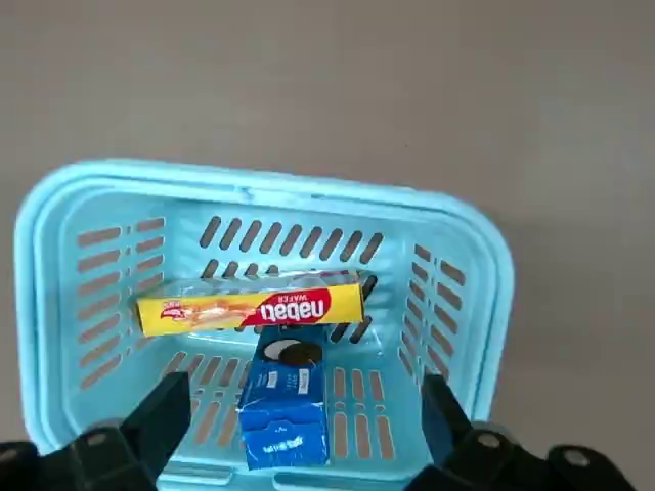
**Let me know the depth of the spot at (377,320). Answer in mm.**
Roughly 449 mm.

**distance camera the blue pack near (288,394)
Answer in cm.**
It's roughly 28.8 cm from the lens.

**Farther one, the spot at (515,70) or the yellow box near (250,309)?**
The spot at (515,70).

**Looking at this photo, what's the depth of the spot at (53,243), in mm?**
I'd say 261 mm.

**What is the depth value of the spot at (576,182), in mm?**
The spot at (576,182) sits about 420 mm away.

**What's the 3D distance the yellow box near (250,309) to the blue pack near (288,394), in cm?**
About 8.7 cm apart.

